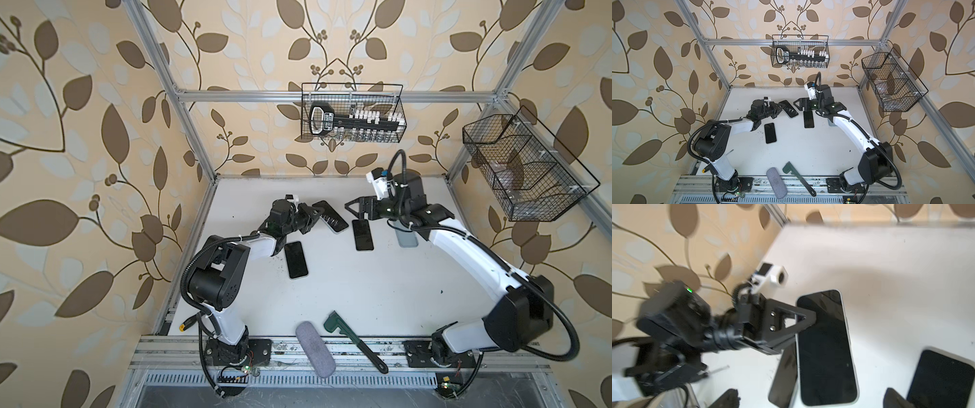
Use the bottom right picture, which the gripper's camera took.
Query: Compute the distance between the fingertips and the dark-screened phone seen at x=826, y=350.
Result: 12.7 centimetres
